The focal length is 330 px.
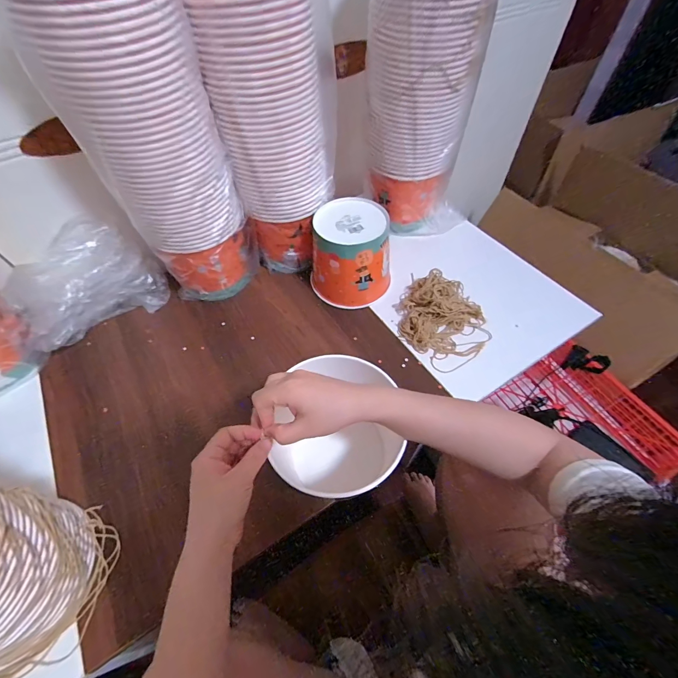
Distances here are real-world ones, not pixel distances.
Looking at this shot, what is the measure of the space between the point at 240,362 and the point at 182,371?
0.097 metres

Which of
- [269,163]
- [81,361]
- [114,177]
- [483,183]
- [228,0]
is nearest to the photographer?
[228,0]

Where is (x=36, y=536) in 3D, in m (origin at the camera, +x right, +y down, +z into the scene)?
(-0.316, 0.208, 0.331)

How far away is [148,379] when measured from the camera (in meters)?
0.549

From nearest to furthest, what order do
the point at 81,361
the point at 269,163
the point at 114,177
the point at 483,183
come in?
the point at 114,177, the point at 269,163, the point at 81,361, the point at 483,183

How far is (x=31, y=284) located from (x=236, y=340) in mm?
325

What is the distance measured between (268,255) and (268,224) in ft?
0.274

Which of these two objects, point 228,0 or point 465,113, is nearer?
point 228,0

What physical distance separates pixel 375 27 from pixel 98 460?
0.752m

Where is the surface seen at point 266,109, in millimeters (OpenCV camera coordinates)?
(-98, -306, 456)

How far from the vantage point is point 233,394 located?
53.0 centimetres

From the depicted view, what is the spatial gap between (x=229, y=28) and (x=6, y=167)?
0.396m

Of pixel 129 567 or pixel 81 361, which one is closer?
pixel 129 567

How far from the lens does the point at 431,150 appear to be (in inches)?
23.67

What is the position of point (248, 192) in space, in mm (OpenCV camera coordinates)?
(-145, -233, 537)

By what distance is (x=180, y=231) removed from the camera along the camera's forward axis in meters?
0.500

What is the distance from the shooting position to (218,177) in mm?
490

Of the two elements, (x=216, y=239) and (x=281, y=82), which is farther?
(x=216, y=239)

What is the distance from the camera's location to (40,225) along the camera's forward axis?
54.9 centimetres

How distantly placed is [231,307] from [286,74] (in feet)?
1.232

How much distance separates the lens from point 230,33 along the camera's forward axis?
38.8 centimetres

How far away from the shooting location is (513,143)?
1118mm

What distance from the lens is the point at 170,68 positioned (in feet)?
1.251
